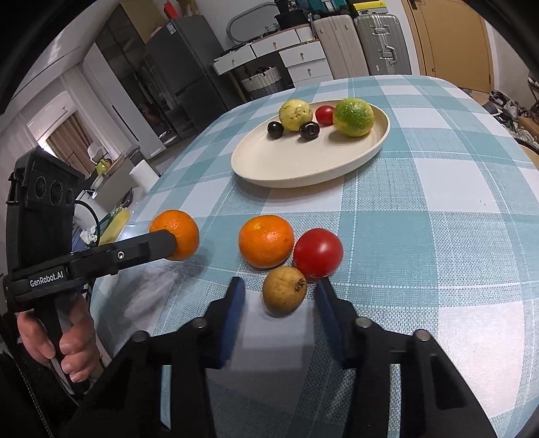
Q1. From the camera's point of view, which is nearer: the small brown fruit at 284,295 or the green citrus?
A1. The small brown fruit

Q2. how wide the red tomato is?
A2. 0.03 meters

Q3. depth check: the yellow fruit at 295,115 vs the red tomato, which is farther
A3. The yellow fruit

